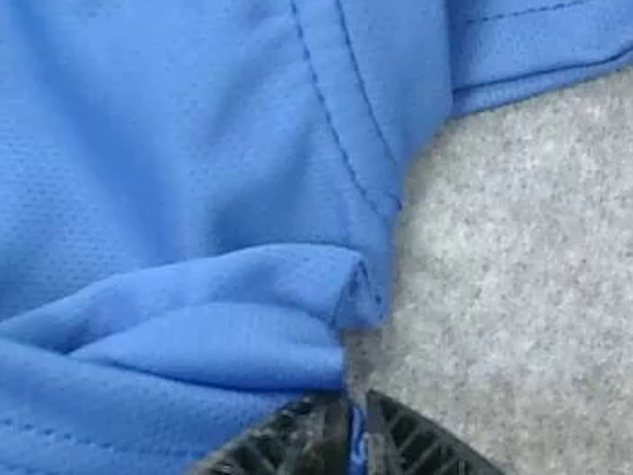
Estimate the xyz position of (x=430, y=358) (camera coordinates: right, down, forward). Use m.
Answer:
(0.019, 0.020, 0.136)

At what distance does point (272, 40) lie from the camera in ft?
0.40

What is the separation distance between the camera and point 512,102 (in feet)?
0.46

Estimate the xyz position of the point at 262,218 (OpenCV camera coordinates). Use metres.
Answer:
(-0.008, -0.003, 0.123)

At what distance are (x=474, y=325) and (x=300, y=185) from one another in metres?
0.04

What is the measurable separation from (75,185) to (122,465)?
0.04m

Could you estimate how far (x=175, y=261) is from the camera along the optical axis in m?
0.12

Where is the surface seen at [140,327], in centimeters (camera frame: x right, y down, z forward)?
(-2.5, 1.3, 11.9)

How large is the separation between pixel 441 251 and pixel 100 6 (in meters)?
0.06

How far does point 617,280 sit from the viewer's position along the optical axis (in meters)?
0.14

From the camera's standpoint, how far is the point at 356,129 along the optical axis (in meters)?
0.12

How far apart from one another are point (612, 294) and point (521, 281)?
0.02 m

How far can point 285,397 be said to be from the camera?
122 mm

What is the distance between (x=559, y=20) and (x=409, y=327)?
0.06 metres

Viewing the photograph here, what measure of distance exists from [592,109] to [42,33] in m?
0.09

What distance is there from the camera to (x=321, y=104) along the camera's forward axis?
0.12 metres

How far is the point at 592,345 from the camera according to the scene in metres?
0.14

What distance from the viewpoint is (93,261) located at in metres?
0.13
